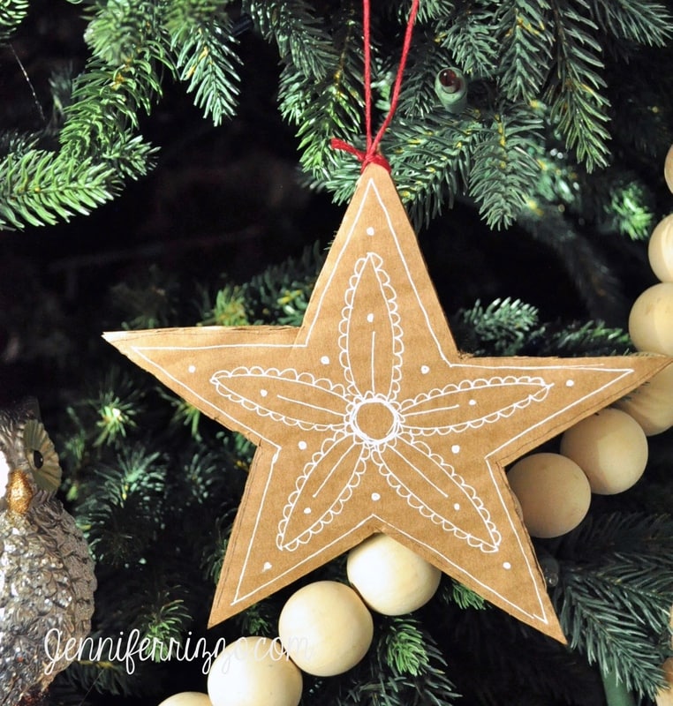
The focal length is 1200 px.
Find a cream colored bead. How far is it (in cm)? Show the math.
Location: (326, 628)
Edge pixels: (307, 585), (344, 671)
Size in pixels = √((344 - 307)² + (671 - 585)²) = 94 px
True size ≈ 2.5 cm
Depth = focal length × true size / size in pixels = 1200 × 2.5 / 94 = 31.9 cm
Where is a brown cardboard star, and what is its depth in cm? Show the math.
Location: (380, 421)
Edge pixels: (115, 333), (503, 465)
Size in pixels = √((503 - 115)² + (465 - 333)²) = 410 px
True size ≈ 11.0 cm
Depth = focal length × true size / size in pixels = 1200 × 11.0 / 410 = 32.2 cm
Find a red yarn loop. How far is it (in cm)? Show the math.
Location: (361, 154)
Edge pixels: (330, 141), (389, 167)
Size in pixels = √((389 - 330)² + (167 - 141)²) = 64 px
True size ≈ 1.7 cm
Depth = focal length × true size / size in pixels = 1200 × 1.7 / 64 = 31.9 cm
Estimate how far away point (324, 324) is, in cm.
31.4
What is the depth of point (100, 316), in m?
0.394
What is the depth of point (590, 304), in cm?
41.4
